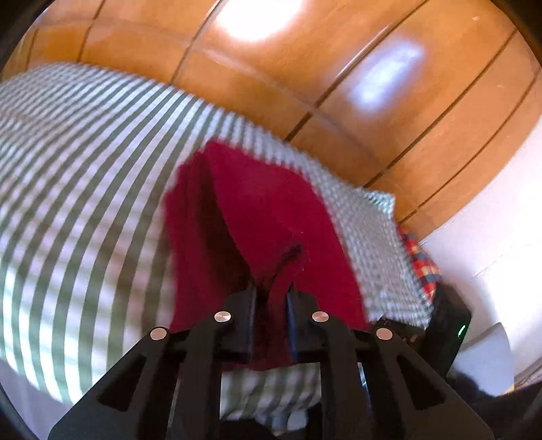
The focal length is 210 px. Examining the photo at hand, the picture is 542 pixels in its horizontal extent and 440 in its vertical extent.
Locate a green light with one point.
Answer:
(462, 330)

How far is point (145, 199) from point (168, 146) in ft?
0.414

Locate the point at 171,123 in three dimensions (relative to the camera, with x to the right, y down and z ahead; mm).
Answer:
(-197, -206, 345)

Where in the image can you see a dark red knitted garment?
[264, 210]

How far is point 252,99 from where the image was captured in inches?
20.24

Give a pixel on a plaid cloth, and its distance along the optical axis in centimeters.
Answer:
(422, 261), 72.8 centimeters

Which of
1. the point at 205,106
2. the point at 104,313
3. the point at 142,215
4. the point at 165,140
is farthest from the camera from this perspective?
the point at 205,106

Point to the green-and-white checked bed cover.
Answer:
(85,190)

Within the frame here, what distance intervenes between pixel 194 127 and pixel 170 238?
27.7cm

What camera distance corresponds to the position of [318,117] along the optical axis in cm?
55.9

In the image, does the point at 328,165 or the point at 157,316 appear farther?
the point at 328,165

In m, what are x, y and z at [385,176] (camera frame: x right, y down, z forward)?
(0.450, -0.197, 0.711)

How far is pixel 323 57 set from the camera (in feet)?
1.348

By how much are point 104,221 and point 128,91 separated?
374 millimetres

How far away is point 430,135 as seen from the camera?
54.4 centimetres

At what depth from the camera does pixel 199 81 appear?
0.454 m

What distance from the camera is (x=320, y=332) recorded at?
0.073 meters

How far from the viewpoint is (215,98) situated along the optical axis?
0.501 meters

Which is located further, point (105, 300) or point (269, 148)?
point (269, 148)

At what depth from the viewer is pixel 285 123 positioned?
0.575 meters

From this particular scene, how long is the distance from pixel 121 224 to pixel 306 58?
0.569 metres
